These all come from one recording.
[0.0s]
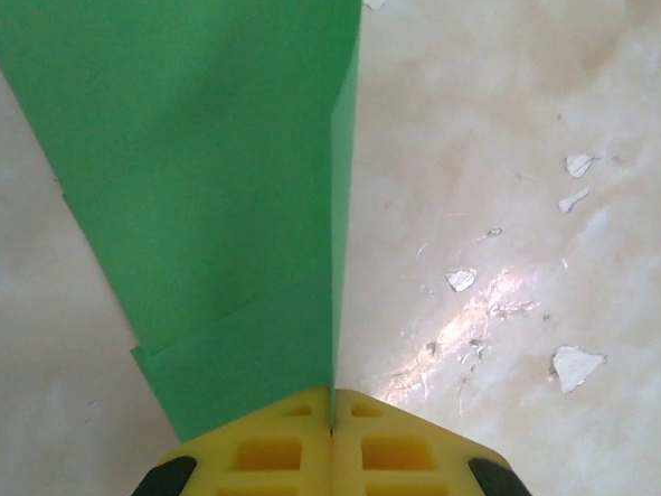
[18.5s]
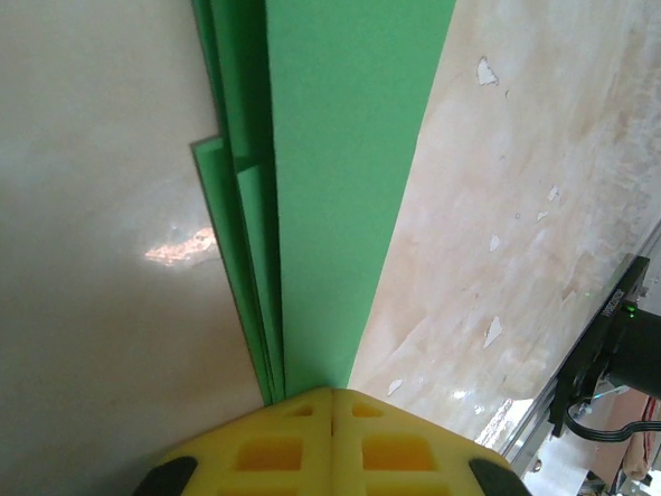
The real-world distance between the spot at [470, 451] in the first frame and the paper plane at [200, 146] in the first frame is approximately 87 mm.
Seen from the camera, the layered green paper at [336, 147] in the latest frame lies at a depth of 69 mm.
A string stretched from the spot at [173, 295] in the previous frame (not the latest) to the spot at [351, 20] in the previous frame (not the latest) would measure 83 mm.
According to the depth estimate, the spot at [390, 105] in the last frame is 75 mm from the camera.
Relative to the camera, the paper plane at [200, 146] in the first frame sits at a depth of 107 mm.
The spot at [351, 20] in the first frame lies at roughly 113 mm from the camera.
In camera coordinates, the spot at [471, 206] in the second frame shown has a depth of 118 mm.
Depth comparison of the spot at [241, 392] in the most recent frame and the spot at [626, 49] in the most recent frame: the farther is the spot at [626, 49] in the most recent frame.
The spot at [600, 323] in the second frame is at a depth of 333 mm.
